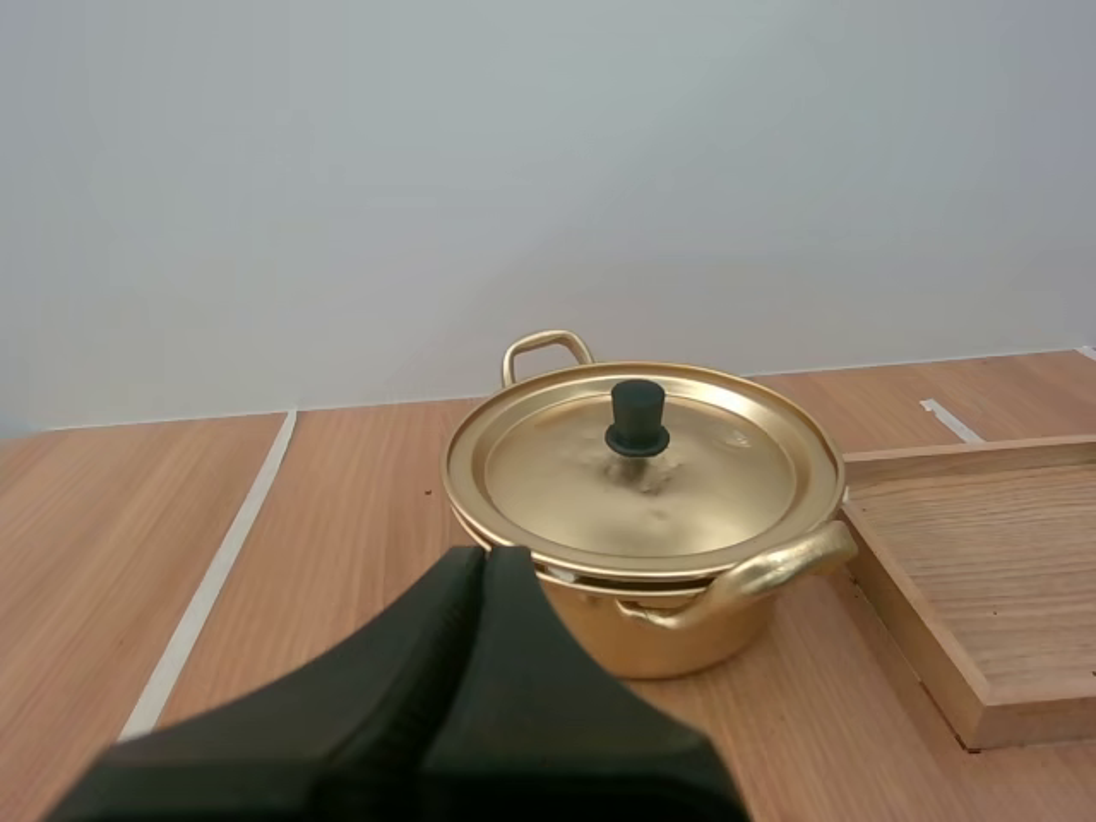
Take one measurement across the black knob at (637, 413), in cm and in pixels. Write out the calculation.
True size ≈ 3.3 cm
Edge pixels: (637, 379), (637, 458)
Apparent size = 458 - 379 = 79 px
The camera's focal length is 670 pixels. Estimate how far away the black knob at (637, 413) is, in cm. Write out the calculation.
Distance = focal length × true size / apparent size = 670 × 3.3 / 79 = 28.0 cm
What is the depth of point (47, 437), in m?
0.470
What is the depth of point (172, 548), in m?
0.360
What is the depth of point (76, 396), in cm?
47.0
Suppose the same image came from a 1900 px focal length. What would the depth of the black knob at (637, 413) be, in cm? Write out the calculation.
Distance = focal length × true size / apparent size = 1900 × 3.3 / 79 = 79.4 cm
